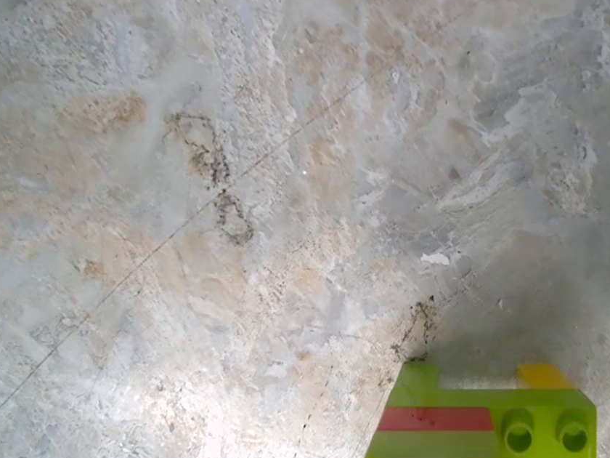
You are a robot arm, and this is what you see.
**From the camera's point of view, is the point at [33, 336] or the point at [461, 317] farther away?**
the point at [33, 336]

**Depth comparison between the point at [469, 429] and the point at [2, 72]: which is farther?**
the point at [2, 72]

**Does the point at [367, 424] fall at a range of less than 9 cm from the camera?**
nope

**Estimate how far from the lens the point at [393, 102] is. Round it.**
approximately 19 cm

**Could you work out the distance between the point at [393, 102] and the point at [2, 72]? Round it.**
approximately 15 cm

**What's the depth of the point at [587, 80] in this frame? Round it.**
approximately 17 cm

